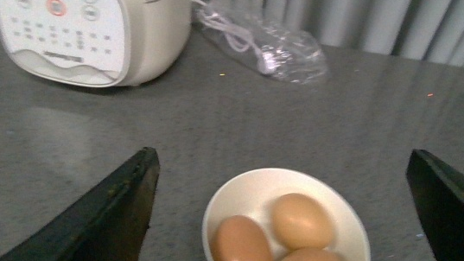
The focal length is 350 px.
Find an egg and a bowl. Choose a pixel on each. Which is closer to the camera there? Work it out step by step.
Egg: pixel (301, 224), depth: about 26.3 cm
Bowl: pixel (250, 194), depth: about 29.0 cm
Comparison: 26.3 < 29.0
Closer to the camera: egg
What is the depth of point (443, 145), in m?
0.44
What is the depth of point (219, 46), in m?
0.60
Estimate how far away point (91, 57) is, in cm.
38.3
